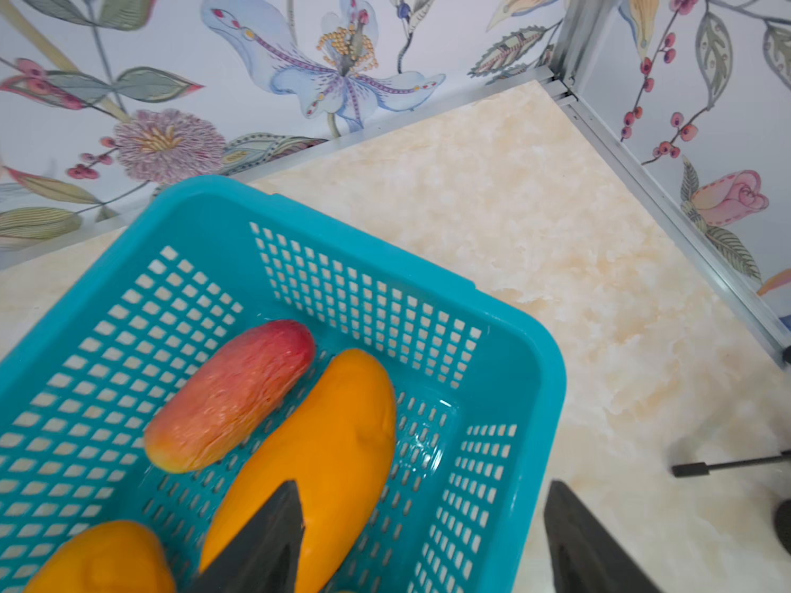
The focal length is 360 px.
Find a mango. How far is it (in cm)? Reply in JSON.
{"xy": [237, 387], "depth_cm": 23.2}
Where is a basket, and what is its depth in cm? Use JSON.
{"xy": [231, 259], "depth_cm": 25.3}
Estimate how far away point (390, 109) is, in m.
0.419
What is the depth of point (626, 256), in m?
0.337
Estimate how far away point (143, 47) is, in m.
0.269
